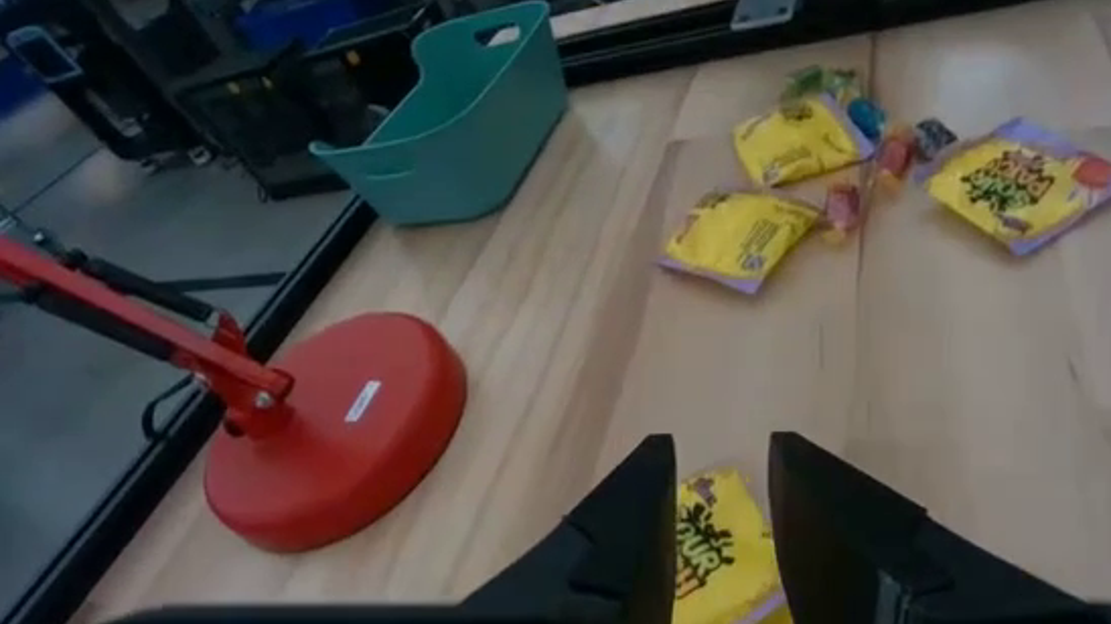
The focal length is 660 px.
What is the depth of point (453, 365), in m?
0.366
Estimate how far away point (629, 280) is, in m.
0.389
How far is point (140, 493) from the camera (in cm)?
37.6
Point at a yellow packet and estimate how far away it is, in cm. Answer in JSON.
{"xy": [795, 142], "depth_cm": 41.8}
